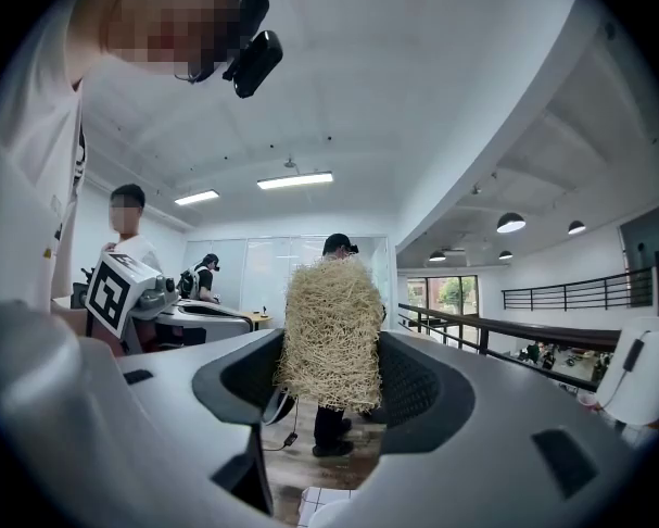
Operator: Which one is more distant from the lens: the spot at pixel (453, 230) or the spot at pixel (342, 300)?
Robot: spot at pixel (453, 230)
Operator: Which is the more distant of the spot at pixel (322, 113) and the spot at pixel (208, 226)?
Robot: spot at pixel (208, 226)
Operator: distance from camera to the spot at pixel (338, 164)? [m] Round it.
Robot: 2.8
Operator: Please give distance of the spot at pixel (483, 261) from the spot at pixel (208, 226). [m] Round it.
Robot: 8.6
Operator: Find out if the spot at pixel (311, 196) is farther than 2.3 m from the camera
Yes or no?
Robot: yes
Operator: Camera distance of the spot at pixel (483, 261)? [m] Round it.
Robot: 4.3
